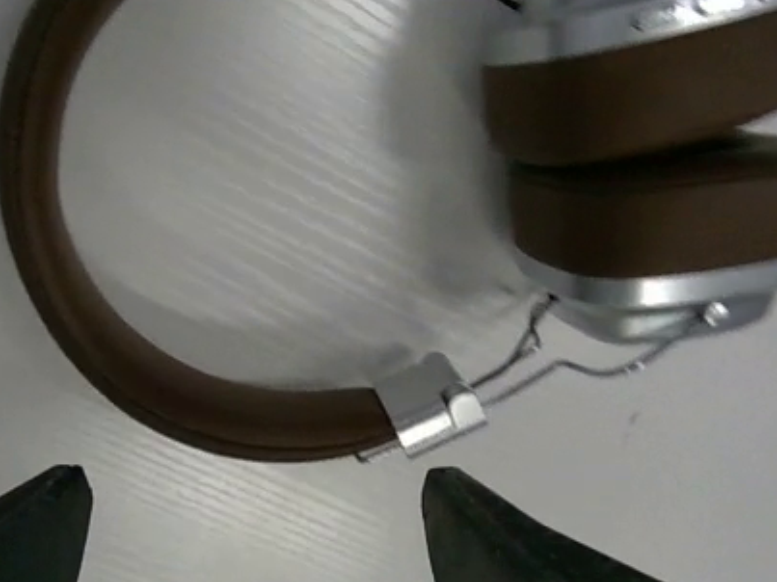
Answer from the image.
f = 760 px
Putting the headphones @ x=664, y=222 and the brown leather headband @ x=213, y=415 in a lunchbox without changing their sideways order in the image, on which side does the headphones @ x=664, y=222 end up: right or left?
right
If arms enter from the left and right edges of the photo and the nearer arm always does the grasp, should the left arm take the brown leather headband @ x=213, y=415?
yes
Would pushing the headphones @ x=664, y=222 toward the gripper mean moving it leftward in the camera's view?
yes
